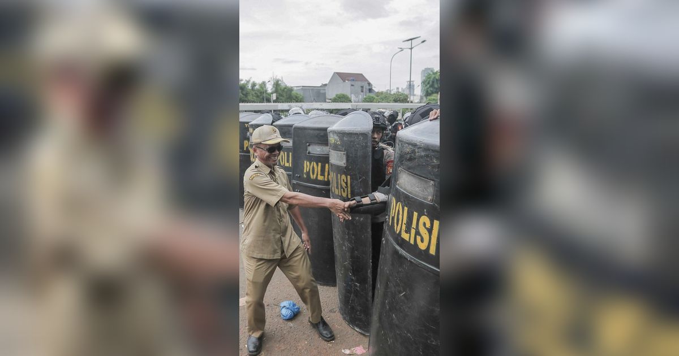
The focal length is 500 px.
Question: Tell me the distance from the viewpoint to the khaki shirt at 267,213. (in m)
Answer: 3.60

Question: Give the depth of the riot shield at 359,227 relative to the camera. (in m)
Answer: 3.60

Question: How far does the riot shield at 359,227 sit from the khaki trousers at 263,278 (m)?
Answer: 0.77

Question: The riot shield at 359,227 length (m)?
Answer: 1.61

